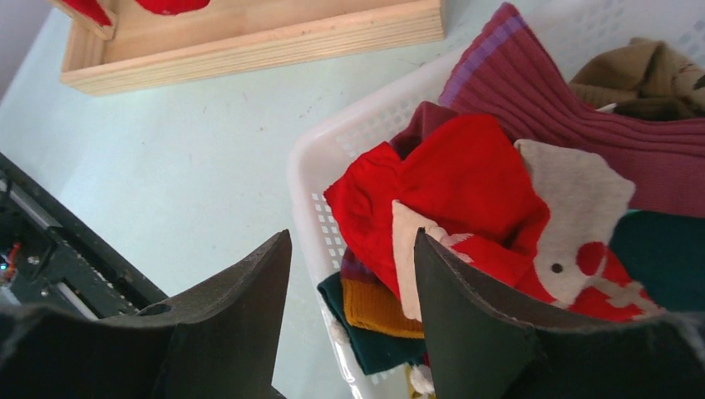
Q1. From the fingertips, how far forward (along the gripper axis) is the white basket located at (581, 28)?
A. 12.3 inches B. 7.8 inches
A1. B

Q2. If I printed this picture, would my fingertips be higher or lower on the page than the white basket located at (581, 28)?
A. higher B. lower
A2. B

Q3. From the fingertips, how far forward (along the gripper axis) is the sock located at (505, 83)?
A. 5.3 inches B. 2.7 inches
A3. A

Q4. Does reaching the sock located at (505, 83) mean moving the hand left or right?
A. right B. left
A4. A

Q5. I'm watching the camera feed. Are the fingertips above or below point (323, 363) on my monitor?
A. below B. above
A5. B

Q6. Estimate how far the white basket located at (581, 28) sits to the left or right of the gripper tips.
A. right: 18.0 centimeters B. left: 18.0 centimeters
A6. A

